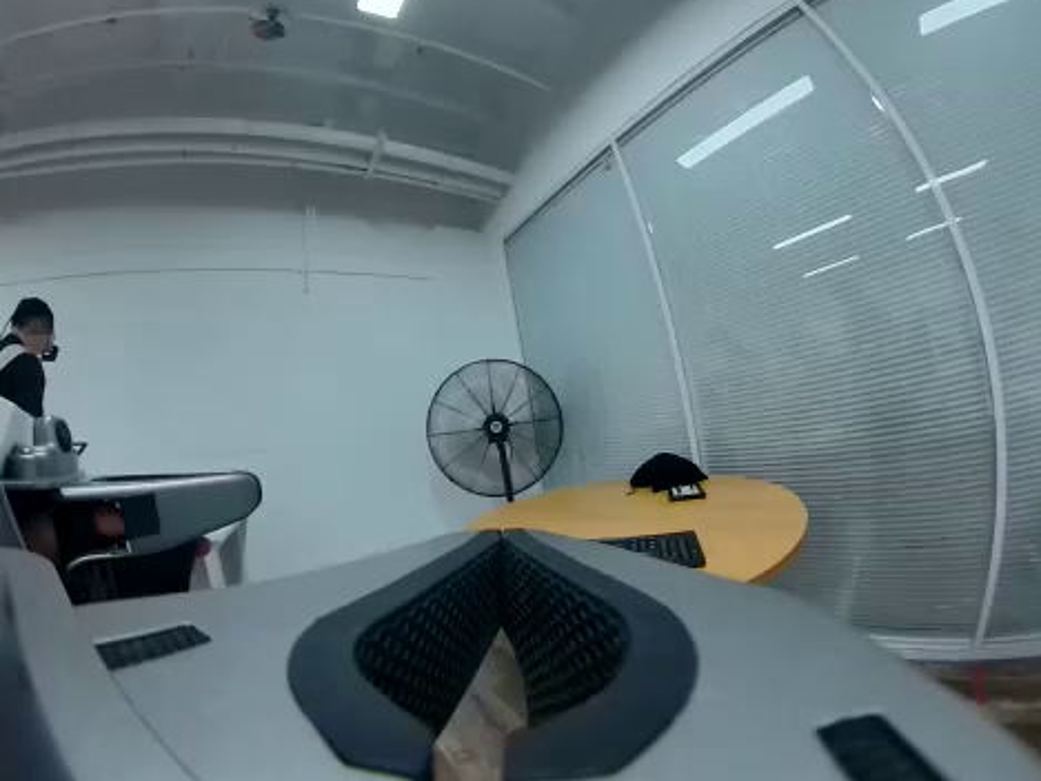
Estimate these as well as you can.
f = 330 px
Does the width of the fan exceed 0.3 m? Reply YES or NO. YES
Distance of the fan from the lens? 1.84 m
